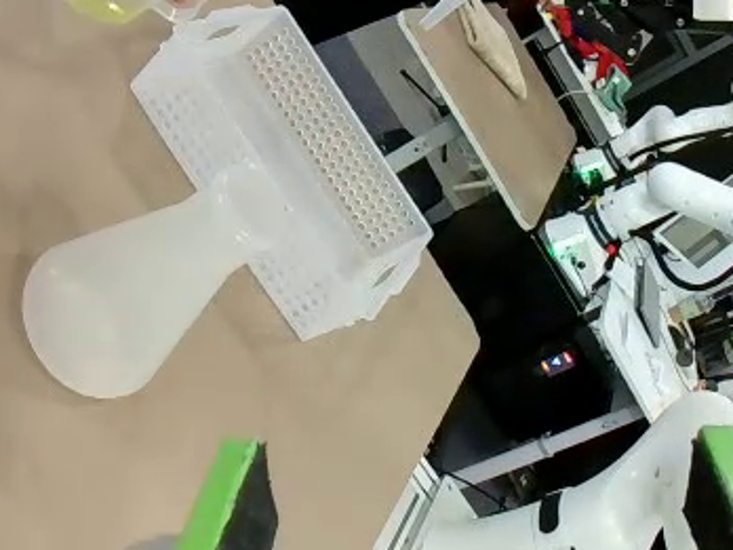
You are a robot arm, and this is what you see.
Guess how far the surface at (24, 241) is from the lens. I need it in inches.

Approx. 18.0 inches.

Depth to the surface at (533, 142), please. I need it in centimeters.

Approx. 204.6 centimeters.

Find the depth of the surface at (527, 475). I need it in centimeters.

Approx. 263.2 centimeters.

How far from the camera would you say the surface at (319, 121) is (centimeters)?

Approx. 77.8 centimeters.

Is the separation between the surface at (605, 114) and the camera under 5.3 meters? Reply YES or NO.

YES.

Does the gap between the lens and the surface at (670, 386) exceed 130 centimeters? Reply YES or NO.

YES.

